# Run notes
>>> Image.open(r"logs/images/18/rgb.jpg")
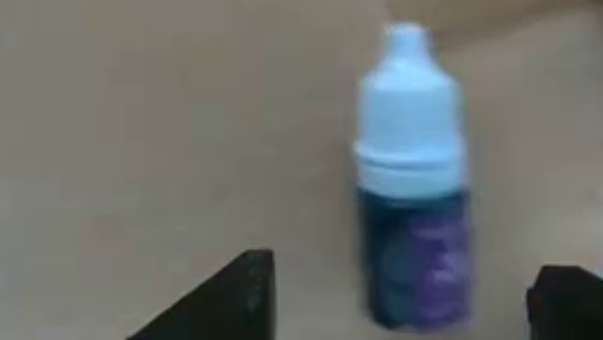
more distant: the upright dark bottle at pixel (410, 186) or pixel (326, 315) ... pixel (326, 315)
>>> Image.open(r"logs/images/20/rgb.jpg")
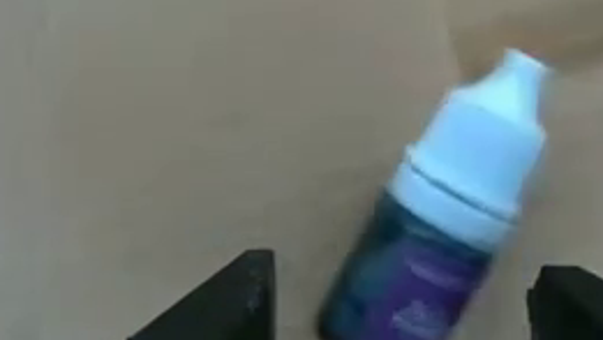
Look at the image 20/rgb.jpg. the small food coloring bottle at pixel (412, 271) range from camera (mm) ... 101
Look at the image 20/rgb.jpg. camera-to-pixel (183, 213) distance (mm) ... 114
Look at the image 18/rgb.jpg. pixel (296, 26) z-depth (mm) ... 121
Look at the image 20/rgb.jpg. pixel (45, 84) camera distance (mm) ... 108
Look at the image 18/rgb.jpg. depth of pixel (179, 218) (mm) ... 131
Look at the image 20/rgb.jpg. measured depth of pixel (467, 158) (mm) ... 98
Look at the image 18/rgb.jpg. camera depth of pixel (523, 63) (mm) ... 125
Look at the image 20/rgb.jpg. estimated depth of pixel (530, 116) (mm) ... 99
